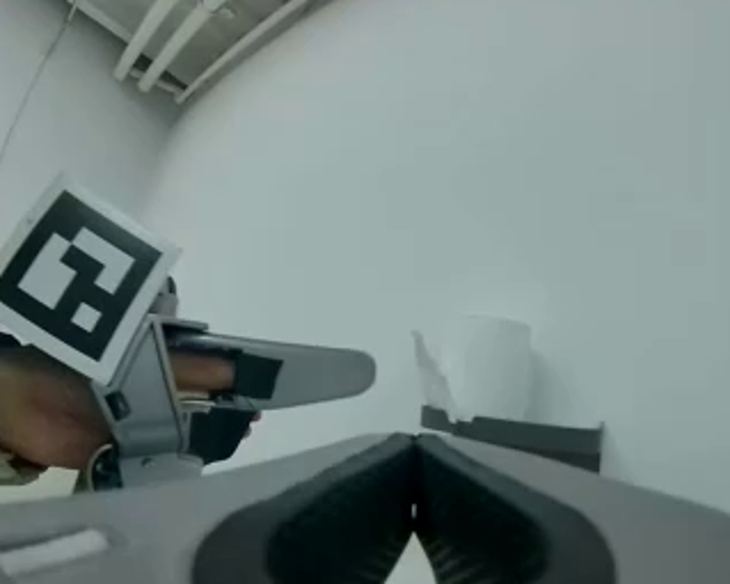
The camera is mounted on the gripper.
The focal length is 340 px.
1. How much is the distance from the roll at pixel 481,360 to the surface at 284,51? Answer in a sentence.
The direct distance between the roll at pixel 481,360 and the surface at 284,51 works out to 1404 millimeters.
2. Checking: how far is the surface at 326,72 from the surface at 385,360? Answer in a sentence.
Going straight from the surface at 326,72 to the surface at 385,360 covers 849 millimeters.
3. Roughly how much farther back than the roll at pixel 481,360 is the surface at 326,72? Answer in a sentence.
Depth-wise, the surface at 326,72 exceeds the roll at pixel 481,360 by 572 millimeters.
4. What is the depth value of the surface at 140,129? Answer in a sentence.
In camera coordinates, the surface at 140,129 has a depth of 1924 millimeters.
